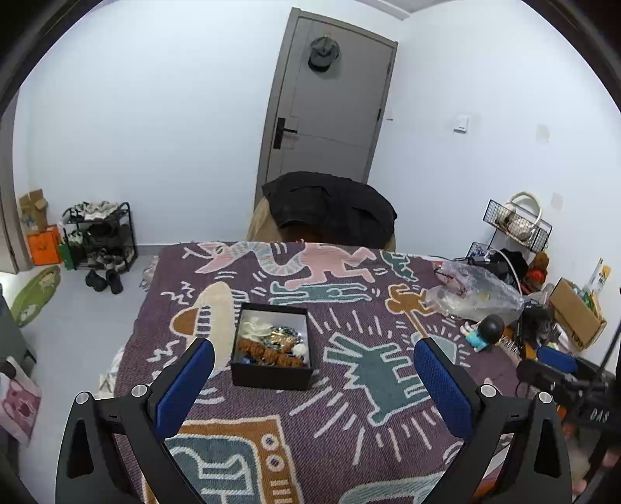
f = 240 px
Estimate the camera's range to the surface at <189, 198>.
155.8 centimeters
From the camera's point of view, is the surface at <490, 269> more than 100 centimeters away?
no
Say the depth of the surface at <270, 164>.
159.6 centimeters
